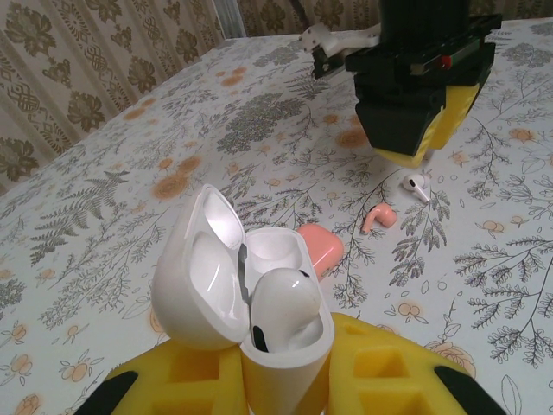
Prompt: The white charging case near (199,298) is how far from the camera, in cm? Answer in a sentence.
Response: The camera sees the white charging case near (199,298) at a depth of 6.0 centimetres.

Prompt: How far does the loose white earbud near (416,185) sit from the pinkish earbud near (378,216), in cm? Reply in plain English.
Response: Straight-line distance, the pinkish earbud near (378,216) to the loose white earbud near (416,185): 4.8 centimetres.

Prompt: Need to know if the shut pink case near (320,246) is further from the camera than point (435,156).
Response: No.

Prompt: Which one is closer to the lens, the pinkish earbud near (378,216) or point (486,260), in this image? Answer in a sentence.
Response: Between the pinkish earbud near (378,216) and point (486,260), the lens is nearest to point (486,260).

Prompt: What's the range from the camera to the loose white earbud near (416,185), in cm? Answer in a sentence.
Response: The distance from the camera to the loose white earbud near (416,185) is 29.3 centimetres.

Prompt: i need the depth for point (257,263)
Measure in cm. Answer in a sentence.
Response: Point (257,263) sits 10.1 centimetres from the camera.

